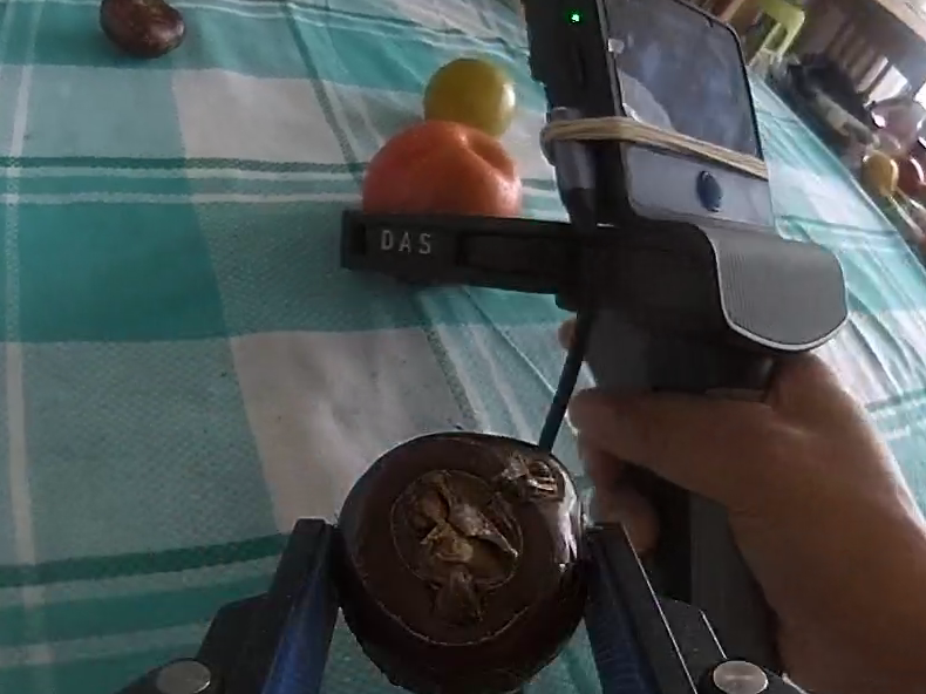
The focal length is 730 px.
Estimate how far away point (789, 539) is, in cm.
15.2
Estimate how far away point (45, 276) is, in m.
0.226
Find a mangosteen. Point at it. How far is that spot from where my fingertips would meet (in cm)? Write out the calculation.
Where the fingertips would meet: at (453, 543), depth ~ 13.1 cm
Mangosteen: at (461, 569), depth ~ 10.6 cm
Ahead = object depth - fingertip depth = 10.6 - 13.1 = -2.5 cm
Right of the fingertips ~ 0.1 cm
Down from the fingertips ~ -0.3 cm
Distance = sqrt(ahead**2 + right**2 + down**2) = sqrt((-2.5)**2 + 0.1**2 + (-0.3)**2) = 2.5 cm
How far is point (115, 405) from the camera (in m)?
0.210
